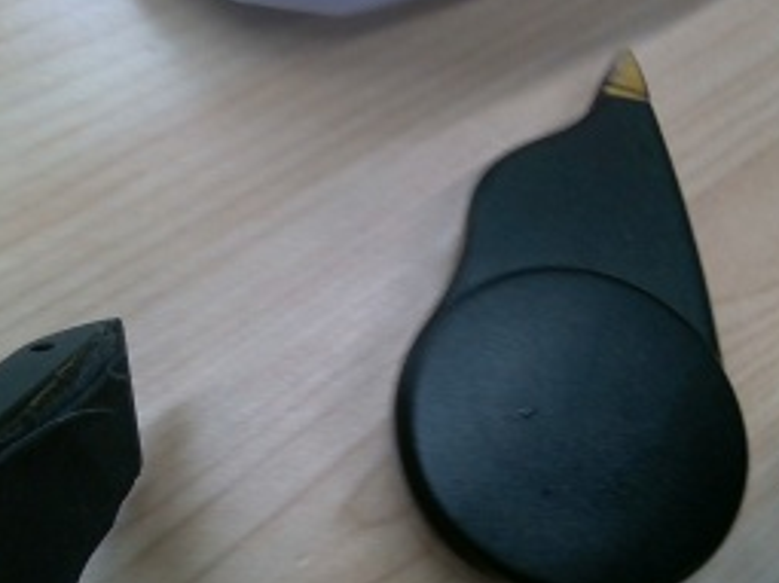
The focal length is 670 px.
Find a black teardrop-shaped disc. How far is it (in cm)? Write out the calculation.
Position in the image: (572, 431)
Endpoints: (401, 434), (743, 434)
Apparent size = 743 - 401 = 342 px
True size ≈ 4.7 cm
Depth = focal length * true size / apparent size = 670 * 4.7 / 342 = 9.2 cm
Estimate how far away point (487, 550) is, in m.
0.082
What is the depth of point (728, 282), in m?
0.121
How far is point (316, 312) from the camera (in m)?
0.113
